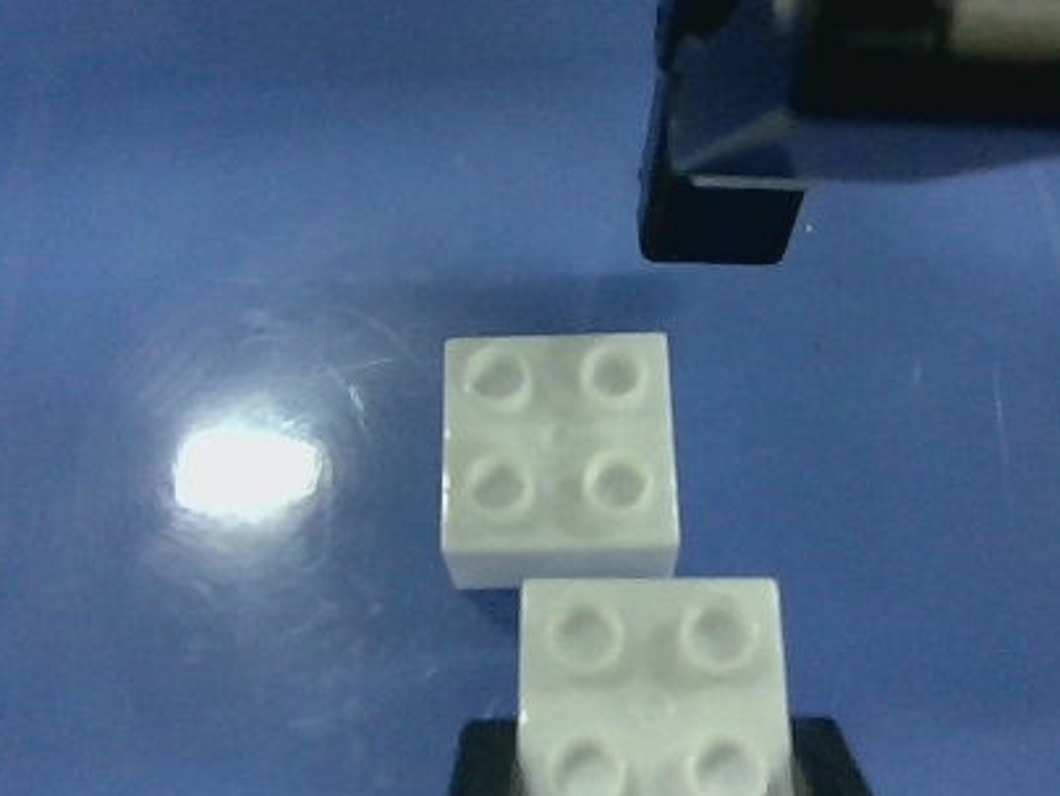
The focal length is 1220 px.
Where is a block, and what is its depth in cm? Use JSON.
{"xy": [556, 422], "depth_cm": 16.6}
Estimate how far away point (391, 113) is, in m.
0.217
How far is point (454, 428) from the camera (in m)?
0.167
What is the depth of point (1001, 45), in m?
0.070
